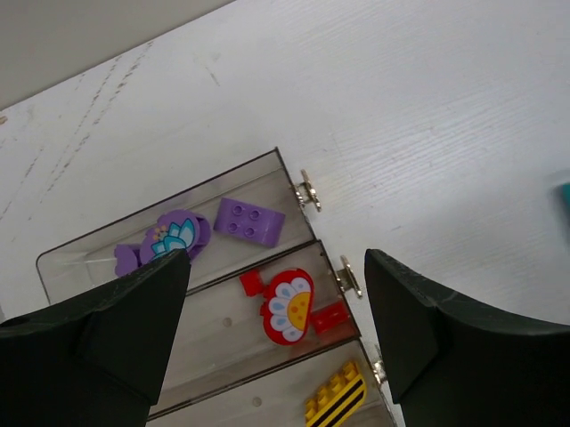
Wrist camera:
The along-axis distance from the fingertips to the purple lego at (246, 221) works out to 113 millimeters.
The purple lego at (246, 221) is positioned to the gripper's left.
